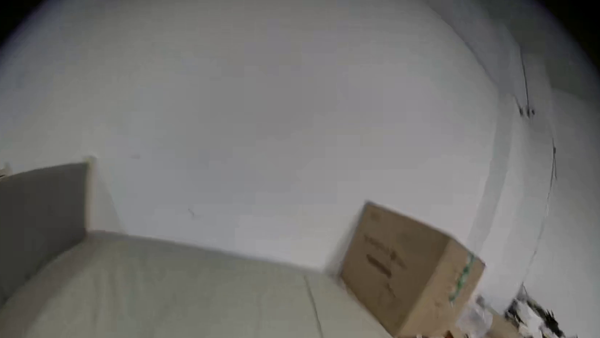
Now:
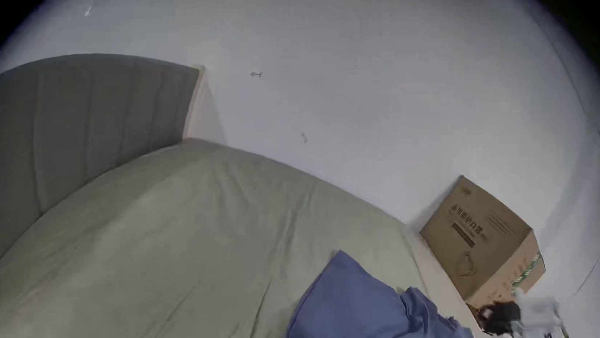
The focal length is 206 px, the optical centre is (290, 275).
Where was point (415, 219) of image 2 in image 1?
[331, 260]
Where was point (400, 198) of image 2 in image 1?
[306, 246]
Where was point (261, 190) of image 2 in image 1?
[138, 289]
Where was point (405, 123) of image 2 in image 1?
[291, 169]
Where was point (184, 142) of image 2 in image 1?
[88, 237]
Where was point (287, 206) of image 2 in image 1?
[159, 302]
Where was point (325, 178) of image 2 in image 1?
[222, 247]
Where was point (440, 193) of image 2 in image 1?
[349, 228]
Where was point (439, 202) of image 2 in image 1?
[351, 236]
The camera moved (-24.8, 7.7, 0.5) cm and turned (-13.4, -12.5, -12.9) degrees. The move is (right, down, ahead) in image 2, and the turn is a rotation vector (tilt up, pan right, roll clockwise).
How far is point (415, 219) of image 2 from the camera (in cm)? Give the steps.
Same point in image 1: (331, 260)
Lens distortion: too large to triangulate
Estimated depth ≈ 113.1 cm
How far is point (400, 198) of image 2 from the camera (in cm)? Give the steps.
Same point in image 1: (306, 246)
Lens distortion: too large to triangulate
Estimated depth ≈ 104.3 cm
